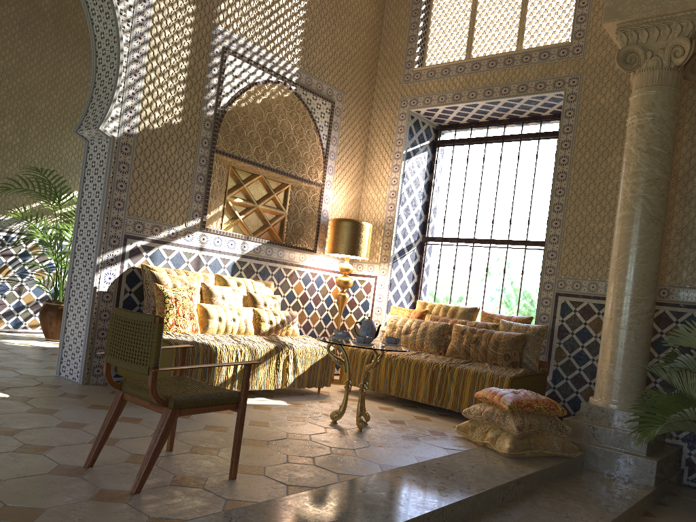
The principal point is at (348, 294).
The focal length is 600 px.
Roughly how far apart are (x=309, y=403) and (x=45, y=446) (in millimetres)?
3816

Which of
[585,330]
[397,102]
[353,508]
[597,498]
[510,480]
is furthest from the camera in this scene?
[397,102]

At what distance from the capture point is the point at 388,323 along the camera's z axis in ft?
32.3

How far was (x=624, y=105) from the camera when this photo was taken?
334 inches

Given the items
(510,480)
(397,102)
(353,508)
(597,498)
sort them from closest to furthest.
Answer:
1. (353,508)
2. (510,480)
3. (597,498)
4. (397,102)

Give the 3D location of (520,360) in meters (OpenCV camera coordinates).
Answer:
(2.46, 0.94, 8.55)

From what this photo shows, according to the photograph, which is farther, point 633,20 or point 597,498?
point 633,20

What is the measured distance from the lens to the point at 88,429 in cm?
551

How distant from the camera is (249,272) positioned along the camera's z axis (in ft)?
30.9

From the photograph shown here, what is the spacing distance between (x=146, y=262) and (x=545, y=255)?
5.74m

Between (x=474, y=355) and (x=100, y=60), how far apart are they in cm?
645

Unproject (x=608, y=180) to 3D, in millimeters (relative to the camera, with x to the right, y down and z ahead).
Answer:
(3701, -1621, 8546)

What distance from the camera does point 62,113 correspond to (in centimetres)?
1195

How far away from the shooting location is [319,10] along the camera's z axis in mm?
10059

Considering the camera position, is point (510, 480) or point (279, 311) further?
point (279, 311)

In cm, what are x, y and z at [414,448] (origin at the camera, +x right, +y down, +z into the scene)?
(70, 162, 632)

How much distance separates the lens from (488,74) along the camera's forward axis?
989 centimetres

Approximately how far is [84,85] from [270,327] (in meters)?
7.22

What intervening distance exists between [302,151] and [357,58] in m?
2.28

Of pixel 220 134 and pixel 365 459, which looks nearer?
pixel 365 459

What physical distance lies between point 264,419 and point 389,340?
1.71m

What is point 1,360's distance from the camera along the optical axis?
335 inches

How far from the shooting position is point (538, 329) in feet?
28.1
